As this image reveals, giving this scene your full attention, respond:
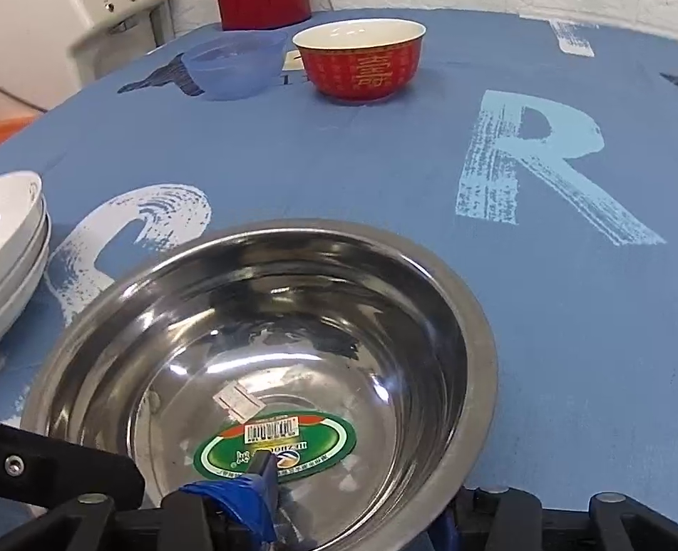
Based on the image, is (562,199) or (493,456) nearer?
(493,456)

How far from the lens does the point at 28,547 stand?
0.066 metres

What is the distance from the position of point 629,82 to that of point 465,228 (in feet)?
1.080

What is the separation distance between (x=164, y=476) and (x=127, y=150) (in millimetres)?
328

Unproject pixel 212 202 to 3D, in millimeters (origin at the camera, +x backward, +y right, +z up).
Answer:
(-319, -77, 45)

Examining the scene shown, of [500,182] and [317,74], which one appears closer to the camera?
[500,182]

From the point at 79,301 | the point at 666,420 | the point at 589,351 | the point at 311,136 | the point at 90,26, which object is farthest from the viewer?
the point at 90,26

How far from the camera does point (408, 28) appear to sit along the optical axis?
42.4cm

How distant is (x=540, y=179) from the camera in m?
0.302

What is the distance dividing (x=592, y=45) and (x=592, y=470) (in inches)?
22.61

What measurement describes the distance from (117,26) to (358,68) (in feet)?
1.895

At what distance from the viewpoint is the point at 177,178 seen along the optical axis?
0.353m

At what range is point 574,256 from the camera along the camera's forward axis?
24.3 cm

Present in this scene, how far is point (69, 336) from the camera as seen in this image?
172 mm

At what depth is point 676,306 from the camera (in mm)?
210

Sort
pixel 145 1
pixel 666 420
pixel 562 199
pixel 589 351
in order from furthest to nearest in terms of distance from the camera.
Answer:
1. pixel 145 1
2. pixel 562 199
3. pixel 589 351
4. pixel 666 420

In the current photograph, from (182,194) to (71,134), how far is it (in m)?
0.238

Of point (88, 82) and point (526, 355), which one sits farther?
point (88, 82)

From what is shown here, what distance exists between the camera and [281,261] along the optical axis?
0.179m

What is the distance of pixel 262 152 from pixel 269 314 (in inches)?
8.24

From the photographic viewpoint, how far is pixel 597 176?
0.986ft

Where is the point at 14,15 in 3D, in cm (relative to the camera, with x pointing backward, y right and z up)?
(-66.8, -51.9, 43.6)

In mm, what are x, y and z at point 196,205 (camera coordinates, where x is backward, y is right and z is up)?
(-319, -87, 44)
